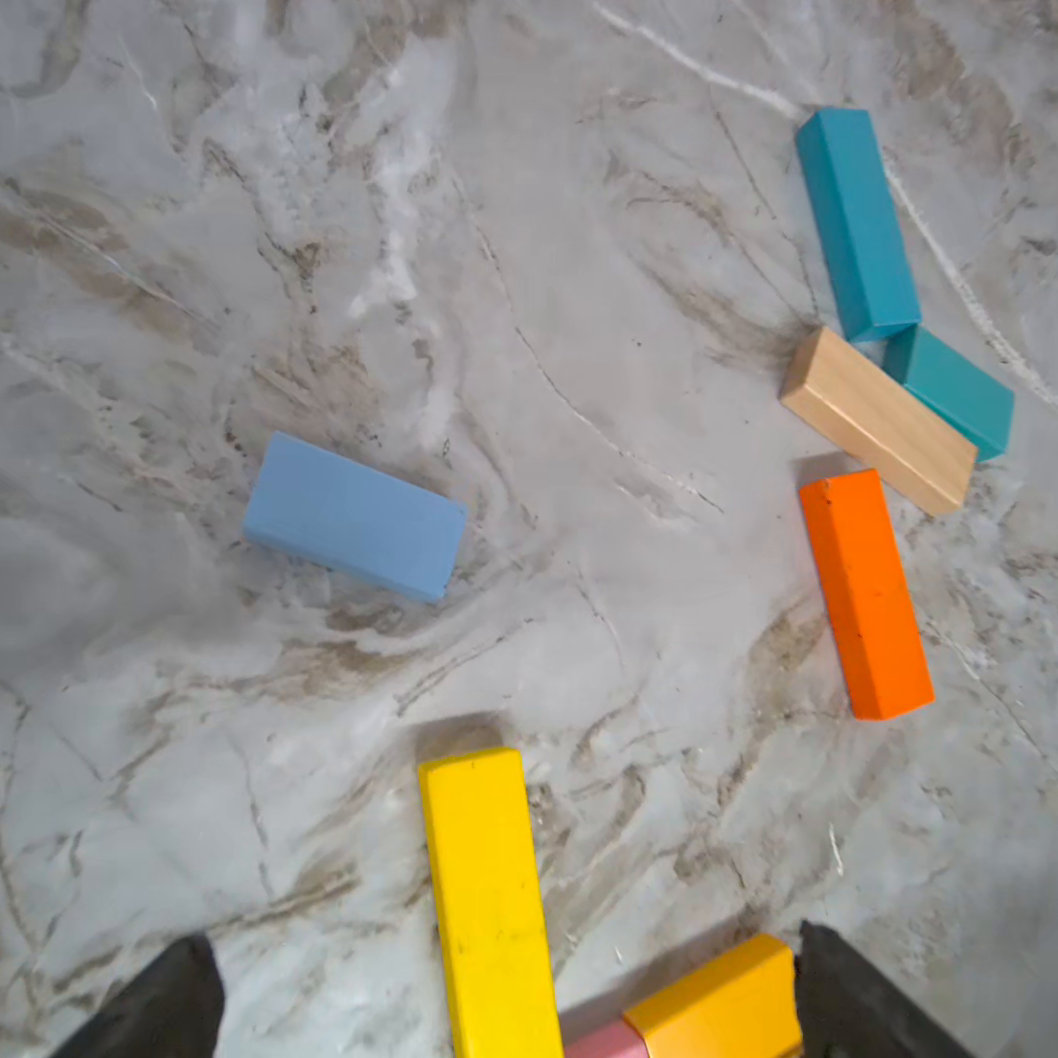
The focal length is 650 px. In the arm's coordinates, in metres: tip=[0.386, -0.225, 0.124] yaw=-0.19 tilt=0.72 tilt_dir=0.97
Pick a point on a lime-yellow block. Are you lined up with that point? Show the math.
Lime-yellow block: at (474, 800)
Where the gripper would land if it went straight down: (387, 840)
Error right in the picture ≈ 0.022 m
Error up in the picture ≈ 0.011 m
Picture right, in the arm's axes = (cos(yaw), sin(yaw)) = (cos(-0.19), sin(-0.19)) = (0.982, -0.189)
Picture up, in the arm's axes = (-sin(yaw), cos(yaw)) = (0.189, 0.982)
Move = error right × picture right + error up × picture up = 0.022 × (0.982, -0.189) + 0.011 × (0.189, 0.982) = (0.024, 0.007) m
Goal = tip + move = (0.386, -0.225) + (0.024, 0.007) = (0.410, -0.218) m
Distance to move = √(0.024² + 0.007²) = 0.025 m
Lined up (within 0.02 m)? 0.025 ≥ 0.02, so no
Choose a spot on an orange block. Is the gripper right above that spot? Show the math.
Orange block: at (845, 505)
Where the gripper would land if it went straight down: (387, 840)
Error right in the picture ≈ 0.171 m
Error up in the picture ≈ 0.111 m
Picture right, in the arm's axes = (cos(yaw), sin(yaw)) = (cos(-0.19), sin(-0.19)) = (0.982, -0.189)
Picture up, in the arm's axes = (-sin(yaw), cos(yaw)) = (0.189, 0.982)
Move = error right × picture right + error up × picture up = 0.171 × (0.982, -0.189) + 0.111 × (0.189, 0.982) = (0.189, 0.077) m
Goal = tip + move = (0.386, -0.225) + (0.189, 0.077) = (0.575, -0.148) m
Distance to move = √(0.189² + 0.077²) = 0.204 m
Lined up (within 0.02 m)? 0.204 ≥ 0.02, so no
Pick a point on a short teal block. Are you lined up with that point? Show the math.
Short teal block: at (929, 369)
Where the gripper would land if it went straight down: (387, 840)
Error right in the picture ≈ 0.222 m
Error up in the picture ≈ 0.172 m
Picture right, in the arm's axes = (cos(yaw), sin(yaw)) = (cos(-0.19), sin(-0.19)) = (0.982, -0.189)
Picture up, in the arm's axes = (-sin(yaw), cos(yaw)) = (0.189, 0.982)
Move = error right × picture right + error up × picture up = 0.222 × (0.982, -0.189) + 0.172 × (0.189, 0.982) = (0.251, 0.127) m
Goal = tip + move = (0.386, -0.225) + (0.251, 0.127) = (0.637, -0.098) m
Distance to move = √(0.251² + 0.127²) = 0.281 m
Lined up (within 0.02 m)? 0.281 ≥ 0.02, so no
